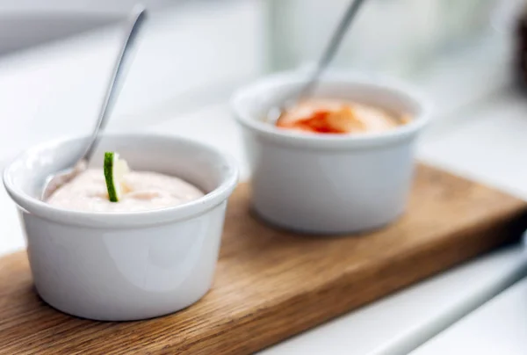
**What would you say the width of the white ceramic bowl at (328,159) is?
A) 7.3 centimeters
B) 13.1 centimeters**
A

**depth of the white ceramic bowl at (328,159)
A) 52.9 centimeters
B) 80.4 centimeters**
A

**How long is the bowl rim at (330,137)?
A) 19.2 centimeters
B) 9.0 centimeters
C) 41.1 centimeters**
B

